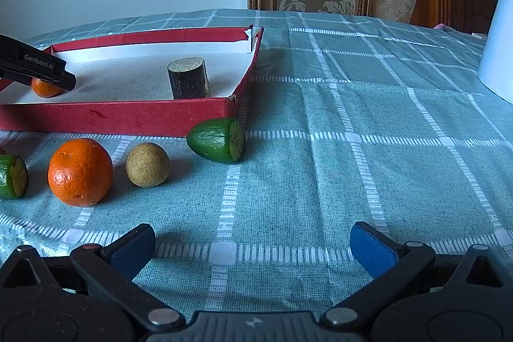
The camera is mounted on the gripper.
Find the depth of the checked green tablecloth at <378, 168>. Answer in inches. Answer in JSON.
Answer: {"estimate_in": 7.9}
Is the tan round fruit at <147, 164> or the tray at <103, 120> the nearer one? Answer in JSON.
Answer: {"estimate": "tan round fruit"}
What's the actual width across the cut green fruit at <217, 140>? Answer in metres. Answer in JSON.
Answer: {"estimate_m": 0.029}
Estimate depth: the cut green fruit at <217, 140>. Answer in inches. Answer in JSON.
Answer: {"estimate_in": 7.6}
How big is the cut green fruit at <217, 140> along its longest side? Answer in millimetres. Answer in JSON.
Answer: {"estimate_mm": 40}
